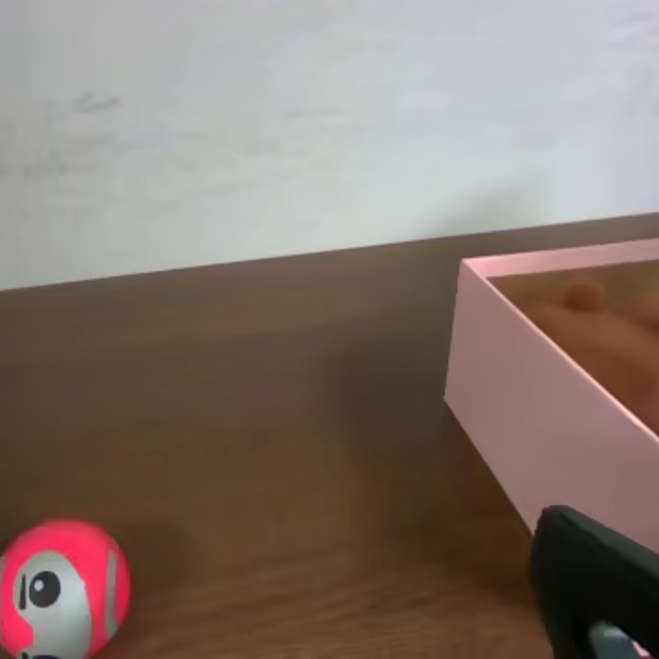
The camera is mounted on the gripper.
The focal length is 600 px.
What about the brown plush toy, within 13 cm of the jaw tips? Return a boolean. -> false
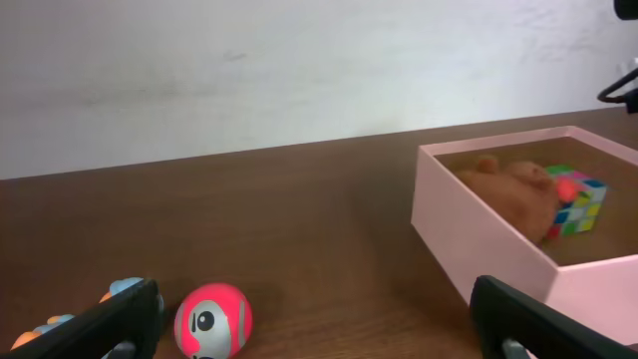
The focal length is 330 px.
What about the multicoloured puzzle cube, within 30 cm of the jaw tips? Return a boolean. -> false
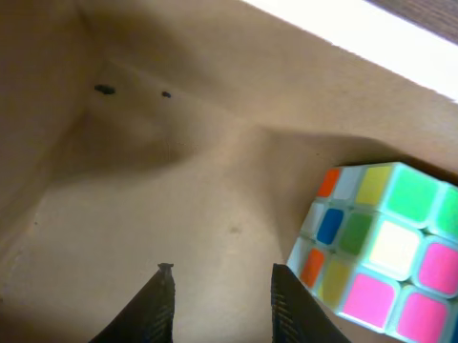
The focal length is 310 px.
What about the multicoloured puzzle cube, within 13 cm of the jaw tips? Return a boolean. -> true
